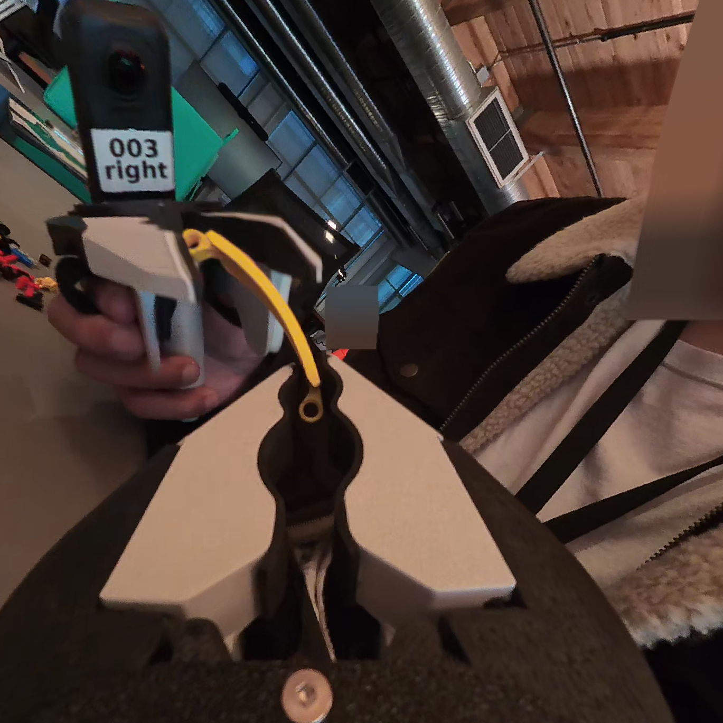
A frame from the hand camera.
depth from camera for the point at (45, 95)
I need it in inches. 42.2 inches
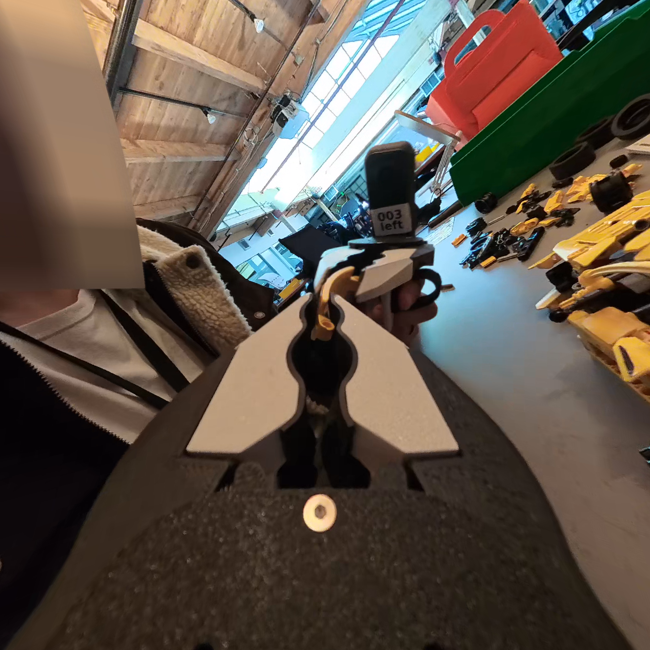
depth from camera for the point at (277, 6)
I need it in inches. 135.4 inches
